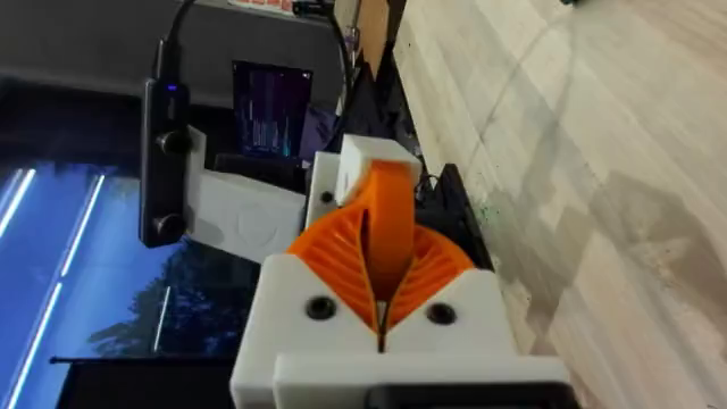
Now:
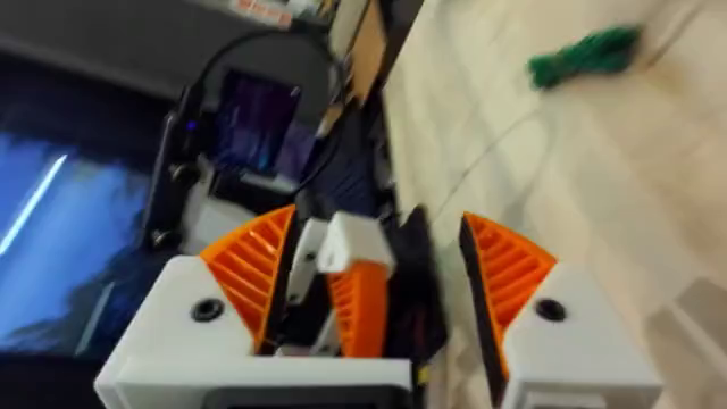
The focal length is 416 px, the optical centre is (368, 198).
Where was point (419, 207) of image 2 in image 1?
[449, 165]
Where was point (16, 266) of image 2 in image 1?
[80, 284]
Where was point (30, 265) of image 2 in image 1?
[92, 282]
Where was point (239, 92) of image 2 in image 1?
[253, 84]
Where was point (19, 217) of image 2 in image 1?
[75, 239]
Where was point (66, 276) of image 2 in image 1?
[126, 288]
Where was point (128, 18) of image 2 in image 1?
[138, 31]
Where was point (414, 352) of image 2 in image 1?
hidden
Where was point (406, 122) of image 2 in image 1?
[421, 78]
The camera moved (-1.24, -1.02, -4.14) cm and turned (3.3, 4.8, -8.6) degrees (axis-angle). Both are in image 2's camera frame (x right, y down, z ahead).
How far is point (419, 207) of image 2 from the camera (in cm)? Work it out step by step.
In image 1: (449, 165)
Lens distortion: small
Without the rotation = (449, 165) rotated by (-3.3, -4.8, 8.6) degrees = (415, 199)
Shift in y = 199 - 207 = -8 px, too small to triangulate
Depth by eye ≈ 57.6 cm
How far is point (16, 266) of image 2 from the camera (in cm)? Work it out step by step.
In image 1: (80, 284)
Lens distortion: small
Without the rotation = (80, 284) rotated by (-3.3, -4.8, 8.6) degrees = (9, 265)
Shift in x = 9 - 16 = -7 px, too small to triangulate
Depth by eye ≈ 283.9 cm
